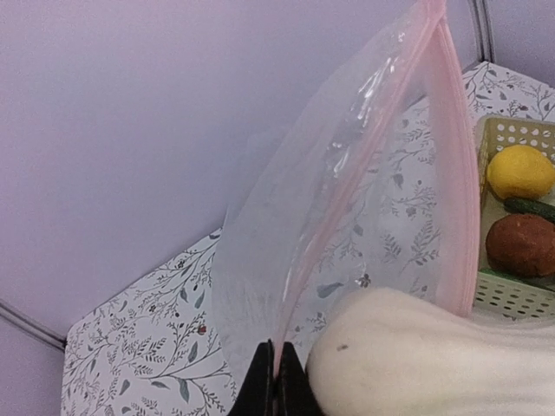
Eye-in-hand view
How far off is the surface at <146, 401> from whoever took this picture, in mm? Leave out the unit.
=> 329
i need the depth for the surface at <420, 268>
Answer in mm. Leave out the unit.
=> 292
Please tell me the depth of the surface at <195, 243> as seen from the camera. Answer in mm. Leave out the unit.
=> 508
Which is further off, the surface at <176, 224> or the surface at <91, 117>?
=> surface at <176, 224>
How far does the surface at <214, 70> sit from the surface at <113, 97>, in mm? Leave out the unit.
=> 146
